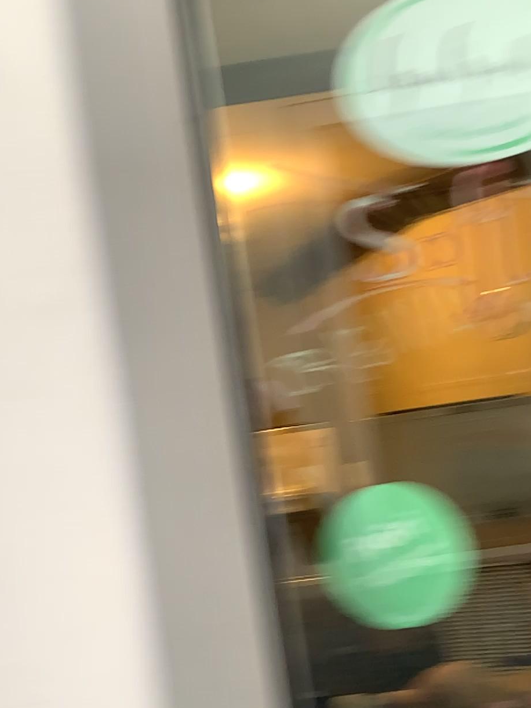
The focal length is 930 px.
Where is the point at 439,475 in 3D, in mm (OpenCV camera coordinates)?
(703, 492, 3772)

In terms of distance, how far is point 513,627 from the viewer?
11.7ft

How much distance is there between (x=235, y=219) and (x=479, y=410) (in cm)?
164

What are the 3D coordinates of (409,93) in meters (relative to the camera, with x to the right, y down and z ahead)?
(0.28, -0.51, 1.84)

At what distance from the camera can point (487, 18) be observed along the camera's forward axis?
1860 mm

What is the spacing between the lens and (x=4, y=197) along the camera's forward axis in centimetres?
152

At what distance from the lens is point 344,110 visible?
73.3 inches

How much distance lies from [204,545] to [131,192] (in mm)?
582

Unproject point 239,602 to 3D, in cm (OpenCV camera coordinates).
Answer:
(-4, 40, 150)

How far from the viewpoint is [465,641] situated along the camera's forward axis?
12.1ft

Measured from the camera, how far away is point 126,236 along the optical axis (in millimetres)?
1498

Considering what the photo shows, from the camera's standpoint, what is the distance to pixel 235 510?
5.24 feet

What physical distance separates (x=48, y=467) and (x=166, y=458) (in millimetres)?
194

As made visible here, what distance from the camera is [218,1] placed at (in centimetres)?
229

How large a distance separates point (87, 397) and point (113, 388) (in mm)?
46

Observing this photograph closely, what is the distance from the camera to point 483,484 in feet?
12.1
